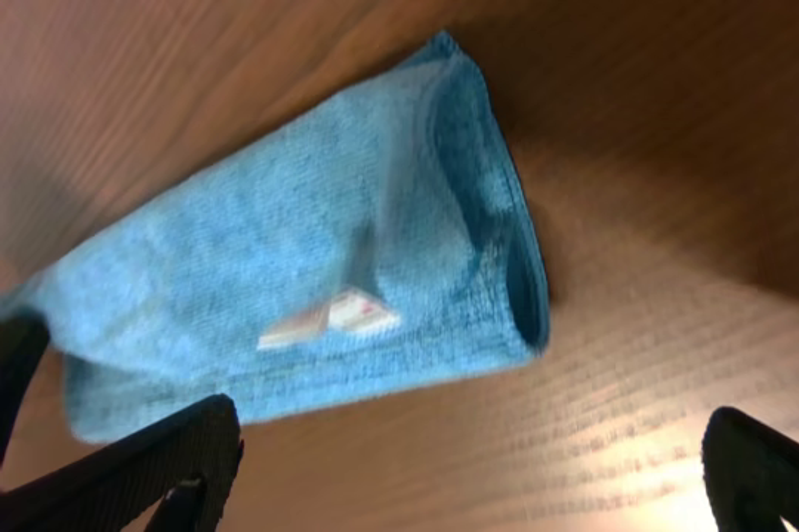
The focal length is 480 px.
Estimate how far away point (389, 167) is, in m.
0.14
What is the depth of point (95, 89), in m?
0.25
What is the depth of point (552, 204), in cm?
14.6
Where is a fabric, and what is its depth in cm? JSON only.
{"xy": [370, 201], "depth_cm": 14.5}
